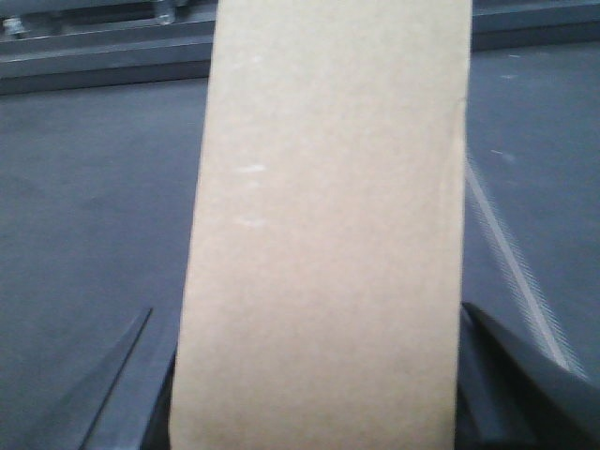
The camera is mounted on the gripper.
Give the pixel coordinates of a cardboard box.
(323, 244)
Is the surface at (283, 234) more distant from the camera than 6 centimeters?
Yes.
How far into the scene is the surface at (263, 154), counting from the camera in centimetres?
8.6 centimeters.
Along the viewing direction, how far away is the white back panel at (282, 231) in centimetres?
White back panel not found.
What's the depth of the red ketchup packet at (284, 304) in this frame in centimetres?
Not in this picture.
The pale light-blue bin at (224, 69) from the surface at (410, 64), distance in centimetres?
No pale light-blue bin visible.
